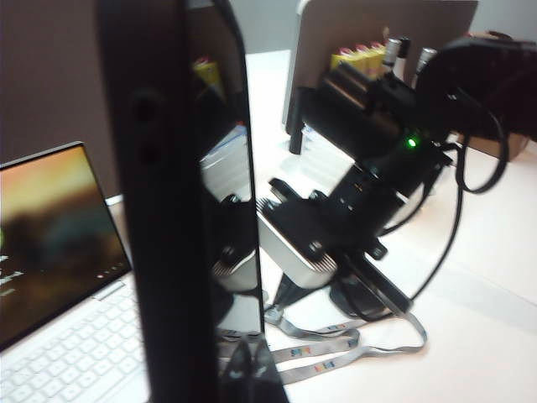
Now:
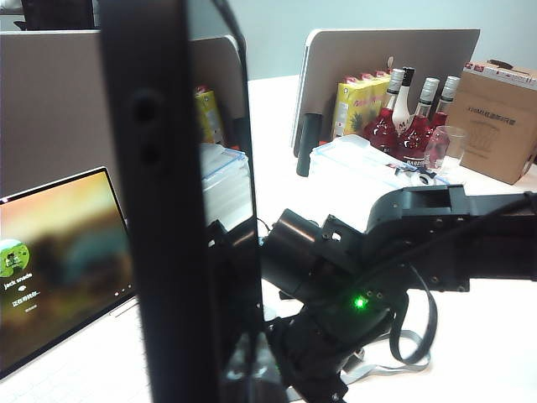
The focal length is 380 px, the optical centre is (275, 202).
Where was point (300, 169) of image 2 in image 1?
[293, 146]
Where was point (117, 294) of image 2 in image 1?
[100, 276]
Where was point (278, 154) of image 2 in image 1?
[271, 131]
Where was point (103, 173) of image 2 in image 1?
[80, 148]
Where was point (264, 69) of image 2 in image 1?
[256, 45]
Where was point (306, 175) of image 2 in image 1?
[299, 152]
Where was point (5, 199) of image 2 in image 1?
out of view
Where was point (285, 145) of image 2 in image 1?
[278, 123]
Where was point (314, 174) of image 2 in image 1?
[307, 150]
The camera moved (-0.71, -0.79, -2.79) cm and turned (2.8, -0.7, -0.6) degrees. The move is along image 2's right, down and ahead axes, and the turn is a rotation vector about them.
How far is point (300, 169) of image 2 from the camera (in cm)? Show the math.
In image 1: (293, 146)
Lens distortion: small
Without the rotation = (293, 146) rotated by (-2.8, 0.7, 0.6) degrees = (298, 165)
Shift in y = 165 − 169 = -4 px, too small to triangulate
Estimated depth ≈ 98.8 cm
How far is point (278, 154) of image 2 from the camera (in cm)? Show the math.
In image 1: (271, 131)
Lens distortion: small
Without the rotation = (271, 131) rotated by (-2.8, 0.7, 0.6) degrees = (276, 150)
Shift in y = 150 − 154 = -4 px, too small to triangulate
Estimated depth ≈ 110.6 cm
